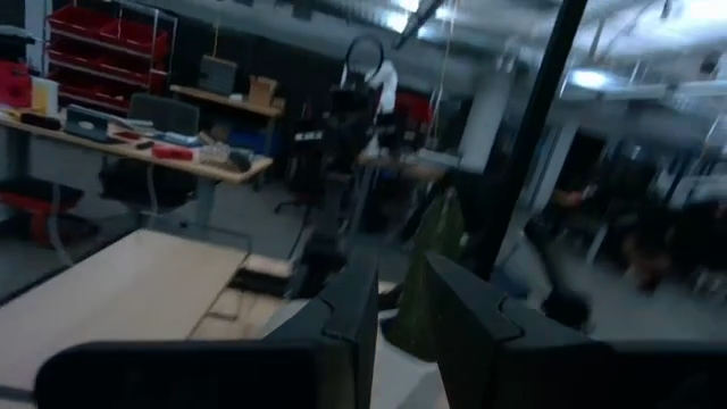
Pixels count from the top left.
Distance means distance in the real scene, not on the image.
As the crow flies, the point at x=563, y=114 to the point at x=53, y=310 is five hundred sixty-two centimetres.
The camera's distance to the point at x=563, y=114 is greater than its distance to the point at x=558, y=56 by four hundred twenty-two centimetres.
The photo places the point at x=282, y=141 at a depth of four hundred forty-two centimetres.
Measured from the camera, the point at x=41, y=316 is forty centimetres away.
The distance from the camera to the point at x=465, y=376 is seven centimetres.
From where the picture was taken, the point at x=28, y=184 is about two hundred twenty-six centimetres away.
